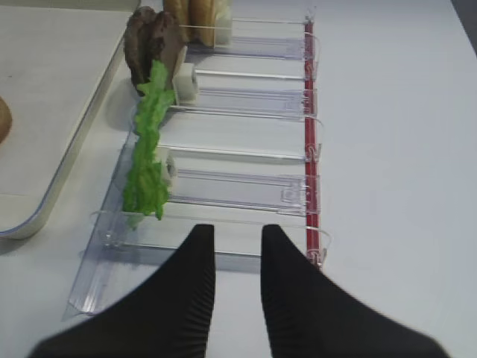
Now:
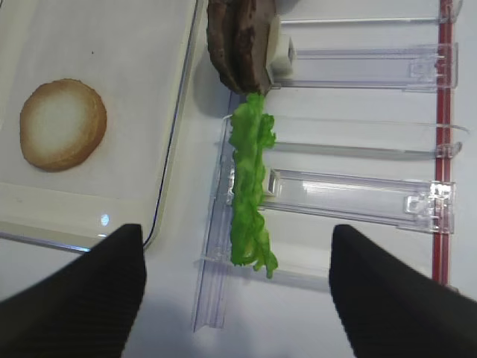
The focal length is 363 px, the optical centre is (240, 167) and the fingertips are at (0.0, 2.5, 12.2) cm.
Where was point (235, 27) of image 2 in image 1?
[148, 36]
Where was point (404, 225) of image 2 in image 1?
[282, 211]
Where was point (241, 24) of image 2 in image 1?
[154, 34]
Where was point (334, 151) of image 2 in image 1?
[227, 157]
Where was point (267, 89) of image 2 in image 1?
[173, 110]
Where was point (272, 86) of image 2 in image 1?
[177, 110]
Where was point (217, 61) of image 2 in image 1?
[130, 58]
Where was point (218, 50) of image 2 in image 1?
[133, 49]
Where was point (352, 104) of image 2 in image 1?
[242, 125]
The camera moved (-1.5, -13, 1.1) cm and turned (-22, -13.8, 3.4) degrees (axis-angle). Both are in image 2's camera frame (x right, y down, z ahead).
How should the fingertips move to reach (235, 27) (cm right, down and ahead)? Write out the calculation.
Same point in image 1: (148, 36)
Lens distortion: small
Corrected for the turn = (148, 36) rotated by (22, 13.8, -3.4) degrees = (213, -143)
Disparity in y = -143 - 27 = -170 px
Pixels from centre = -143 - 167 = -310 px
Depth = (focal length × move down - pixels from centre × move ahead) / disparity = (363 × (-13) - (-310) × 1.1) / (-170) = (-4719 - (-341)) / (-170) = -4378 / (-170) = 25.8 cm
Right of the camera = (x - centre x) × depth / focal length = (235 - 240) × 25.8 / 363 = -0.4 cm
Down from the camera = (y - centre y) × depth / focal length = (27 - 167) × 25.8 / 363 = -10.0 cm
From the fingertips = (right, down, depth) - fingertips = (-0.4, -10.0, 25.8) - (0.0, 2.5, 12.2) = (-0.4, -12.5, 13.6) cm
Between the fingers? no
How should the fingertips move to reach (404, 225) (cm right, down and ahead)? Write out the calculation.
Same point in image 1: (282, 211)
Lens distortion: small
Corrected for the turn = (282, 211) rotated by (22, 13.8, -3.4) degrees = (377, 61)
Disparity in y = 61 - 225 = -164 px
Pixels from centre = 61 - 167 = -106 px
Depth = (focal length × move down - pixels from centre × move ahead) / disparity = (363 × (-13) - (-106) × 1.1) / (-164) = (-4719 - (-116.6)) / (-164) = -4602.4 / (-164) = 28.1 cm
Right of the camera ≈ 12.5 cm
Down from the camera ≈ 4.4 cm
From the fingertips = (right, down, depth) - fingertips = (12.5, 4.4, 28.1) - (0.0, 2.5, 12.2) = (12.5, 1.9, 15.9) cm
Between the fingers? no
